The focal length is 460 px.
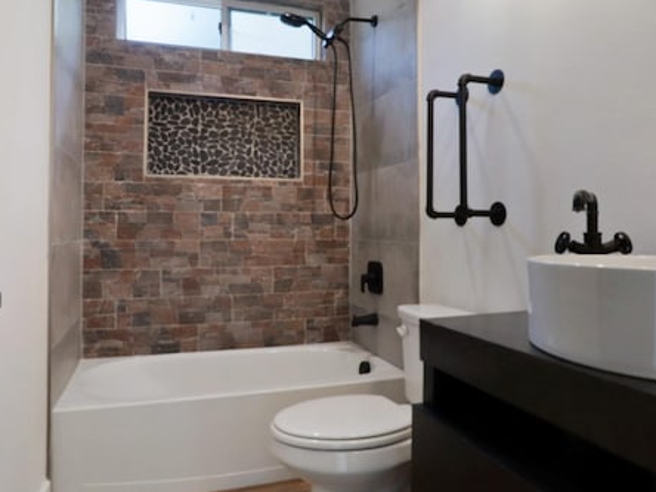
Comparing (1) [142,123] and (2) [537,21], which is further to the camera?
(1) [142,123]

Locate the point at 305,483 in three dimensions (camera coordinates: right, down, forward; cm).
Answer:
(-11, 104, 208)

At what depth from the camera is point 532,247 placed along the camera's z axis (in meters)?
1.51

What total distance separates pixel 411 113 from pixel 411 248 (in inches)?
25.0

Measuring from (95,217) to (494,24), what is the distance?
2057mm

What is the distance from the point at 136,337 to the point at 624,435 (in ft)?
7.55

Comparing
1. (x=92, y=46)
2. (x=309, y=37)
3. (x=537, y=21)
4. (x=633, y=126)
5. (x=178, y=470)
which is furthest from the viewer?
(x=309, y=37)

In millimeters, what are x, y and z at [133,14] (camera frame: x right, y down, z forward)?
(-1099, -1310, 2464)

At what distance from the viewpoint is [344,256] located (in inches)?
112

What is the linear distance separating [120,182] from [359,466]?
183 cm

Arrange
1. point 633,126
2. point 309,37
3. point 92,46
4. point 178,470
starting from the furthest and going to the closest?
point 309,37 → point 92,46 → point 178,470 → point 633,126

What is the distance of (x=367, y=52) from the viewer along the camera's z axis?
8.46ft

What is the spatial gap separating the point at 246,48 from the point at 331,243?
4.19ft

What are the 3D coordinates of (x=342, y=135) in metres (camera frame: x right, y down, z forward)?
(0.08, -0.68, 2.80)

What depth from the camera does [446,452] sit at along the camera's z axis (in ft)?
3.38

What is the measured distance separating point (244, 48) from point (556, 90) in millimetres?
1864

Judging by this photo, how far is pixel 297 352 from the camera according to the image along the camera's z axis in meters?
2.67

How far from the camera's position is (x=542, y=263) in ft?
2.80

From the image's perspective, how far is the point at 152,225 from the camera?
2.46 metres

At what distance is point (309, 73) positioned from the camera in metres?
2.71

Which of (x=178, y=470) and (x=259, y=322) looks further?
(x=259, y=322)

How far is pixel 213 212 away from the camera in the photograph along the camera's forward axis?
8.44 feet

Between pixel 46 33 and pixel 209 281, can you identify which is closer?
pixel 46 33
